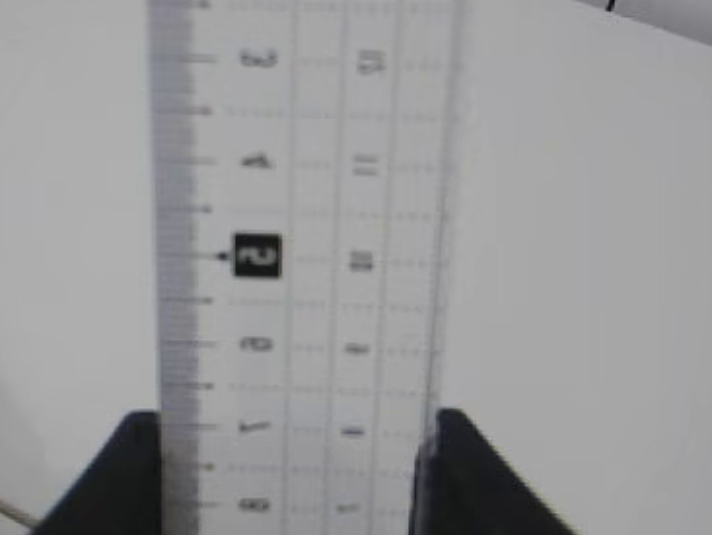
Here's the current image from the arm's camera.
[request] What depth does the camera see the spot at (504, 82) at?
[a] 107 cm
[b] 66 cm
[reply] b
[request] How far back from the lens is the spot at (207, 72)?
[a] 4 cm
[b] 9 cm
[reply] b
[request] What distance separates the spot at (106, 35) from the camera?
[a] 30 cm
[b] 62 cm
[c] 130 cm
[d] 272 cm
[reply] b
[request] Give the depth of the spot at (390, 500) relative to the camera.
[a] 5 cm
[b] 11 cm
[c] 2 cm
[d] 1 cm
[reply] b
